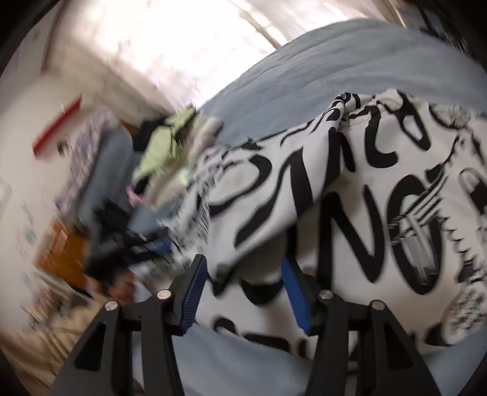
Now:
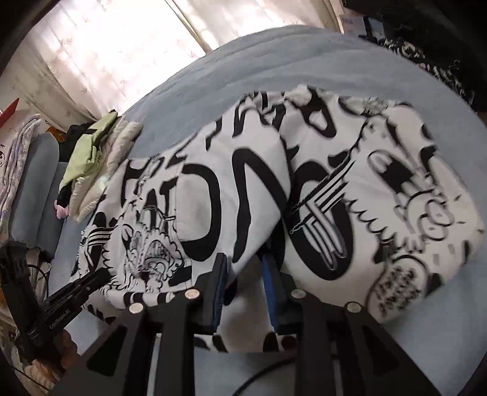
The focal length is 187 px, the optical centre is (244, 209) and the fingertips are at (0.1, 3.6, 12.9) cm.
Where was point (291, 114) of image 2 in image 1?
[386, 119]
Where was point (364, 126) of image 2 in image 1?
[456, 141]
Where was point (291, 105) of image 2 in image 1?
[384, 109]
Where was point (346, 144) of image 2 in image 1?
[439, 158]
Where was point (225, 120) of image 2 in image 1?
[314, 121]
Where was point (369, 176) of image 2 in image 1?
[459, 195]
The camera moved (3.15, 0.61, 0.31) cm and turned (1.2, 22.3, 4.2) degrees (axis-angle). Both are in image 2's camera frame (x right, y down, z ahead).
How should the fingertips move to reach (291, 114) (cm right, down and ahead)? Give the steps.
Match in image 1: (386, 119)
Lens distortion: too large to triangulate
Depth by eye ≈ 20.4 cm
Right of the camera ≈ 5.8 cm
Down from the camera ≈ -11.6 cm
Offset = (right, down, depth) - fingertips = (5.8, -11.6, 20.4) - (0.1, 3.6, 12.9) = (5.7, -15.2, 7.5) cm
Between the fingers? no
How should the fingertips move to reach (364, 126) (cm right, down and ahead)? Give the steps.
Match in image 1: (456, 141)
Lens distortion: too large to triangulate
Depth by eye ≈ 15.0 cm
Right of the camera ≈ 12.4 cm
Down from the camera ≈ -8.5 cm
Offset = (right, down, depth) - fingertips = (12.4, -8.5, 15.0) - (0.1, 3.6, 12.9) = (12.3, -12.1, 2.1) cm
Between the fingers? no
